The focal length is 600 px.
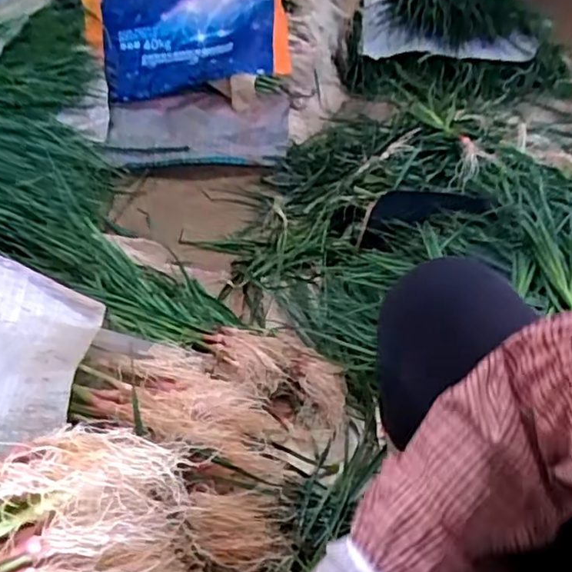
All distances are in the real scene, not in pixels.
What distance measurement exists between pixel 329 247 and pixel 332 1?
0.96m

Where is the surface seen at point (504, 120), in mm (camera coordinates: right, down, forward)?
(543, -408, 1487)

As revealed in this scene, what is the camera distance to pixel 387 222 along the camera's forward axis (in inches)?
45.13

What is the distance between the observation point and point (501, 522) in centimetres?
37.2

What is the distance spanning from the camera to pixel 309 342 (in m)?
1.04

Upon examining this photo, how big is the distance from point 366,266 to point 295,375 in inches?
8.91

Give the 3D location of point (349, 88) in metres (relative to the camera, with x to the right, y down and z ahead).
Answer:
(0.226, -0.672, 2.142)

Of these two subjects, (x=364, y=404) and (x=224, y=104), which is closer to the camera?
(x=364, y=404)

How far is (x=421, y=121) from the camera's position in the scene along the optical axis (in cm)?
145.2

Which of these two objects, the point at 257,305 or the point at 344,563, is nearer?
the point at 344,563

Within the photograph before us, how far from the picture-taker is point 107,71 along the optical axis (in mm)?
1619

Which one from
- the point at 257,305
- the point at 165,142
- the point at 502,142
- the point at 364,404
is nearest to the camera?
the point at 364,404

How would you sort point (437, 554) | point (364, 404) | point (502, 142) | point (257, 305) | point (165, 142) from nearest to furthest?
point (437, 554), point (364, 404), point (257, 305), point (502, 142), point (165, 142)

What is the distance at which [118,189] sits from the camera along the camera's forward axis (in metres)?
1.53

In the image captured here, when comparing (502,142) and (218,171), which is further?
(218,171)

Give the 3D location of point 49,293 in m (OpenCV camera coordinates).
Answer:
(-0.283, 0.012, 0.773)

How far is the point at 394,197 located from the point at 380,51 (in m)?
1.30

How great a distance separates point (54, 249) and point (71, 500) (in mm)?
825

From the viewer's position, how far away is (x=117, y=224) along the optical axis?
4.734ft

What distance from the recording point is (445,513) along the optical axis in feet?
1.18

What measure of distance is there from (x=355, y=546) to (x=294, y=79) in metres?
1.53

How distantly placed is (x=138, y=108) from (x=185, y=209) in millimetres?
303

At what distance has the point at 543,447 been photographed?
347 millimetres
